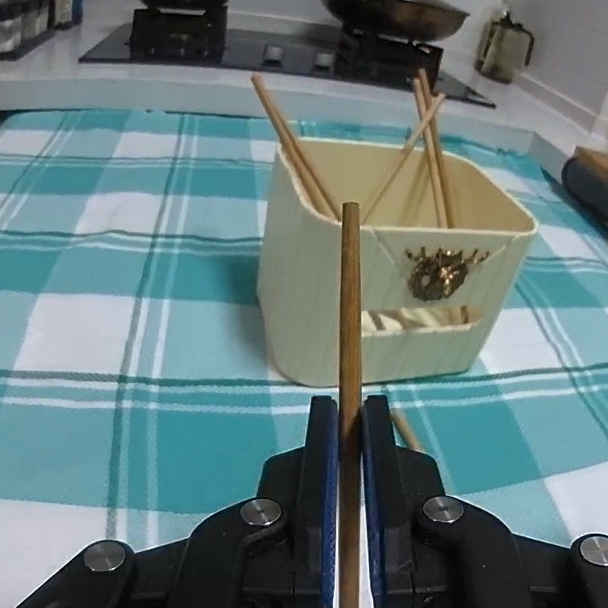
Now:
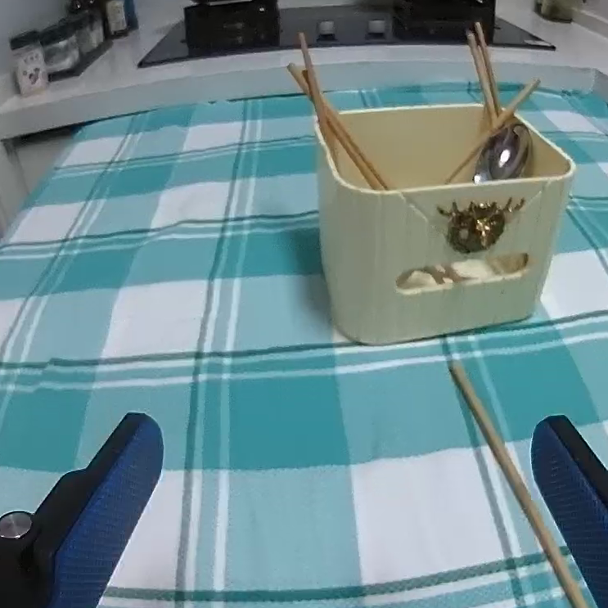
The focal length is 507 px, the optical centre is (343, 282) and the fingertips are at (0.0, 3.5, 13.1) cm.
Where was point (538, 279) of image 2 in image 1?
[484, 332]
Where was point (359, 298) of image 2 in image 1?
[303, 335]
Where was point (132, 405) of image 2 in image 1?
[48, 427]
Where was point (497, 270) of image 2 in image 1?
[441, 320]
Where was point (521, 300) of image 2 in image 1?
[464, 352]
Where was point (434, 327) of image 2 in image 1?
[376, 373]
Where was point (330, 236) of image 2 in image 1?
[273, 266]
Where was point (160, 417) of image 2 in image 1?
[79, 445]
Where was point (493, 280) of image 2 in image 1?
[443, 329]
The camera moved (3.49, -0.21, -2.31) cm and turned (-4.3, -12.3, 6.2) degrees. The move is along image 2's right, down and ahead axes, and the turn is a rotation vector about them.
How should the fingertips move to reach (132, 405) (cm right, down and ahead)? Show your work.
In image 1: (48, 427)
Lens distortion: too large to triangulate
Depth ≈ 31.1 cm
Right of the camera ≈ -14.1 cm
Down from the camera ≈ 8.2 cm
Offset = (right, down, depth) - fingertips = (-14.1, 8.2, 31.1) - (0.0, 3.5, 13.1) = (-14.1, 4.7, 18.0) cm
Is that point where the fingertips would close? no
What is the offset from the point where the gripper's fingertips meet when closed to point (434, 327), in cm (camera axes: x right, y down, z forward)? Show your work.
In image 1: (376, 373)
Lens distortion: small
With the camera's turn undone = (376, 373) rotated by (4.3, 12.3, -6.2) degrees = (496, 327)
Parallax in x = 496 - 434 = 62 px
Pixels from centre = 496 - 343 = 153 px
Depth = (focal length × move right - pixels from centre × move ahead) / parallax = (507 × 3.49 - 153 × (-2.31)) / 62 = (1769.43 - (-353.43)) / 62 = 2122.86 / 62 = 34.2 cm
Right of the camera ≈ 6.3 cm
Down from the camera ≈ 3.1 cm
Offset = (right, down, depth) - fingertips = (6.3, 3.1, 34.2) - (0.0, 3.5, 13.1) = (6.3, -0.4, 21.1) cm
Is that point where the fingertips would close? no
